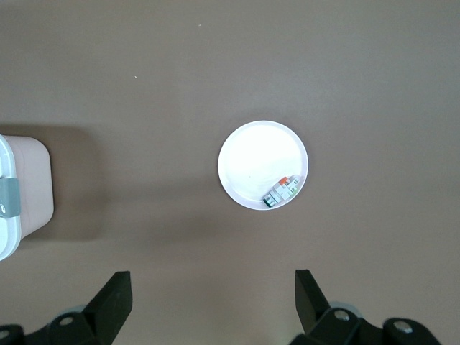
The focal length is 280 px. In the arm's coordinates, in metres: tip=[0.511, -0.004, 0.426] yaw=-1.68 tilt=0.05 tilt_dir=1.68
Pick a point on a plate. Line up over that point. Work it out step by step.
Plate: pixel (262, 152)
Spot straight below the gripper: (235, 176)
Error right in the image ≈ 0.057 m
Error up in the image ≈ 0.049 m
Image right, in the arm's axes = (cos(yaw), sin(yaw)) = (cos(-1.68), sin(-1.68)) = (-0.109, -0.994)
Image up, in the arm's axes = (-sin(yaw), cos(yaw)) = (0.994, -0.109)
Move = error right × image right + error up × image up = 0.057 × (-0.109, -0.994) + 0.049 × (0.994, -0.109) = (0.042, -0.062) m
New position = tip + move = (0.511, -0.004) + (0.042, -0.062) = (0.553, -0.066) m
Length of the move = √(0.042² + (-0.062)²) = 0.075 m
Lined up already (within 0.02 m)? 0.075 ≥ 0.02, so no
